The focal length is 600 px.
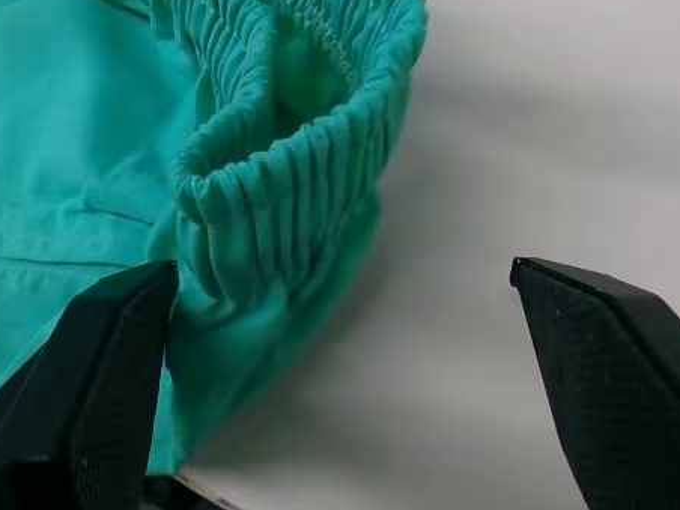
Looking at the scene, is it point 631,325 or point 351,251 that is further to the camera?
point 351,251

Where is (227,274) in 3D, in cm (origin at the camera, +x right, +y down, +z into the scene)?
(-1.6, 0.3, 8.2)

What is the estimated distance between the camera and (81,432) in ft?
0.195

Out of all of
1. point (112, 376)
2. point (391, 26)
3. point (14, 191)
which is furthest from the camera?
point (14, 191)

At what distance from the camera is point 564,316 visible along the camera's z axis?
89 millimetres

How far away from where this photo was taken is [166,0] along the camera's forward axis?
5.26 inches

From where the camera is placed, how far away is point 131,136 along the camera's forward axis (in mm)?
143

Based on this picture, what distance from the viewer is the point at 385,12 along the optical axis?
0.092 metres

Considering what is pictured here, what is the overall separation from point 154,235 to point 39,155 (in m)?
0.048

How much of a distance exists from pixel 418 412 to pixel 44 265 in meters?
0.087

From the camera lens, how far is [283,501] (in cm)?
11.2

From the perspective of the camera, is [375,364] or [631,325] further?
[375,364]

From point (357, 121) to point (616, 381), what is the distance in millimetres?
45

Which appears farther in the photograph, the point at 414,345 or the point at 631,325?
the point at 414,345

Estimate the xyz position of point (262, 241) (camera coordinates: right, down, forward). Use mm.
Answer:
(-11, -2, 80)

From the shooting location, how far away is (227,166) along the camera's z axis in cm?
7.2

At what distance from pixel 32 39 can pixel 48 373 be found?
13.9 centimetres

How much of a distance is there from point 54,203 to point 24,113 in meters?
0.036

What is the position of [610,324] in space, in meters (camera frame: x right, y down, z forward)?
(0.033, 0.009, 0.077)

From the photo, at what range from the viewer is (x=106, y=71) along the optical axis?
0.492ft

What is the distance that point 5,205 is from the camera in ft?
0.458

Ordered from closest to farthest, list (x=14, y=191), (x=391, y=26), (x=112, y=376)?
(x=112, y=376) → (x=391, y=26) → (x=14, y=191)

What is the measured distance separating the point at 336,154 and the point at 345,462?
0.203ft
